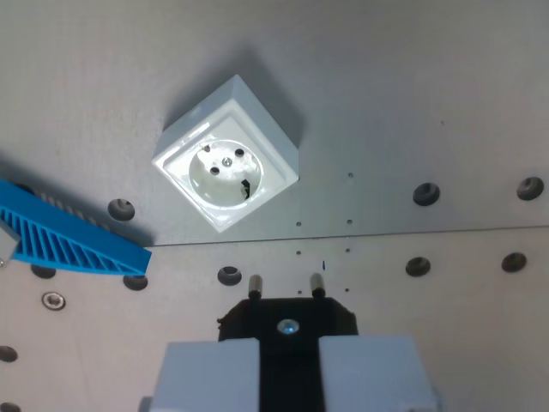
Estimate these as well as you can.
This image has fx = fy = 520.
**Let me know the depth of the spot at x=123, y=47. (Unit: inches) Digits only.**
12.2

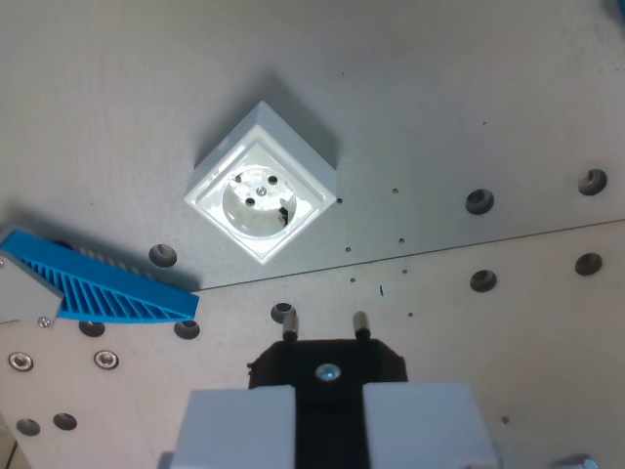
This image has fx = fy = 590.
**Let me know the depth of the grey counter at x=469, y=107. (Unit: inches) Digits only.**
14.0

